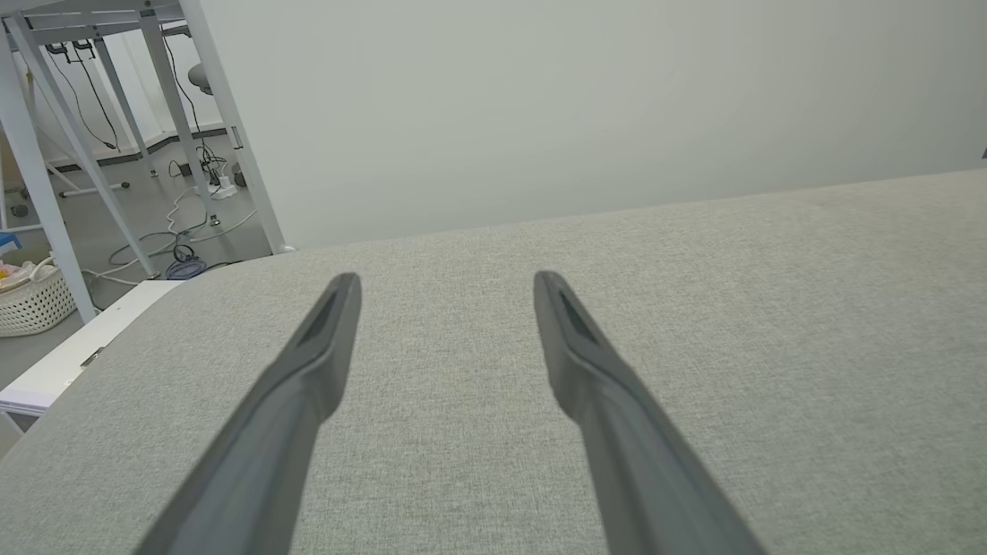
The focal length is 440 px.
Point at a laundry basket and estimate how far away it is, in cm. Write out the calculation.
Location: (21, 311)
Endpoints: (7, 290), (32, 333)
Size in pixels = √((32 − 7)² + (333 − 290)²) = 50 px
Real size ≈ 12.7 cm
Distance from the camera = focal length × real size ÷ size in pixels = 440 × 12.7 ÷ 50 = 111.8 cm
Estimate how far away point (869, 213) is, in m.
0.372
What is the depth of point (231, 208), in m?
1.778
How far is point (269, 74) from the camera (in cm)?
62.6
